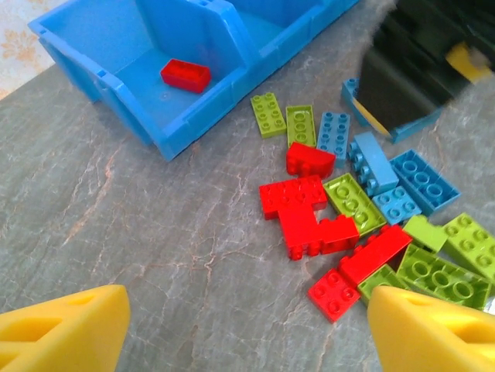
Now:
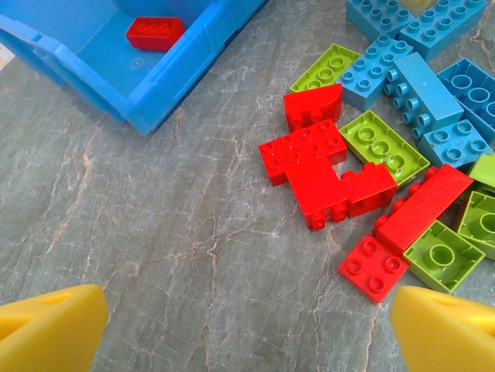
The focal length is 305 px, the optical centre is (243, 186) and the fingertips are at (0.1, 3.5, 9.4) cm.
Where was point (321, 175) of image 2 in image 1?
[304, 217]
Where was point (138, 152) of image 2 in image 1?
[155, 172]
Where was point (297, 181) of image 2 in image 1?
[285, 219]
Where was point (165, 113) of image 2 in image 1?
[187, 146]
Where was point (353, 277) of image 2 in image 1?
[318, 300]
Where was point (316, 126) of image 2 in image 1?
[306, 179]
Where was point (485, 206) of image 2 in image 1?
[417, 256]
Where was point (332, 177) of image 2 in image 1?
[313, 220]
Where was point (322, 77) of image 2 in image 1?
[315, 139]
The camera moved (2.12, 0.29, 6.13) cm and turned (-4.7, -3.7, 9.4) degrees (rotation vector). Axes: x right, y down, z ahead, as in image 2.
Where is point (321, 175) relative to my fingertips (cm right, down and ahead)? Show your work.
In image 1: (304, 217)
Lens distortion: small
With the camera's turn undone = (304, 217) rotated by (4.7, 3.7, -9.4) degrees = (327, 180)
Disparity in x = 327 - 321 = 6 px, too small to triangulate
Estimated depth ≈ 21.4 cm
Right of the camera = (x - centre x) * depth / focal length = (321 - 243) * 21.4 / 305 = 5.5 cm
Down from the camera = (y - centre y) * depth / focal length = (175 - 186) * 21.4 / 305 = -0.8 cm
Offset = (right, down, depth) - fingertips = (5.5, -0.8, 21.4) - (0.1, 3.5, 9.4) = (5.4, -4.3, 12.0) cm
Between the fingers? no
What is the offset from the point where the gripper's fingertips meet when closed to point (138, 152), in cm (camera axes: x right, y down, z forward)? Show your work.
In image 1: (155, 172)
Lens distortion: small
With the camera's turn undone = (155, 172) rotated by (4.7, 3.7, -9.4) degrees = (172, 160)
Disparity in x = 172 - 138 = 34 px
Pixels from centre = 172 - 243 = -71 px
Depth = (focal length * move right - pixels from centre * move ahead) / disparity = (305 * 2.12 - (-71) * 6.13) / 34 = (646.6 - (-435.23)) / 34 = 1081.83 / 34 = 31.8 cm
Right of the camera ≈ -11.1 cm
Down from the camera ≈ -3.6 cm
Offset = (right, down, depth) - fingertips = (-11.1, -3.6, 31.8) - (0.1, 3.5, 9.4) = (-11.2, -7.1, 22.4) cm
Between the fingers? no
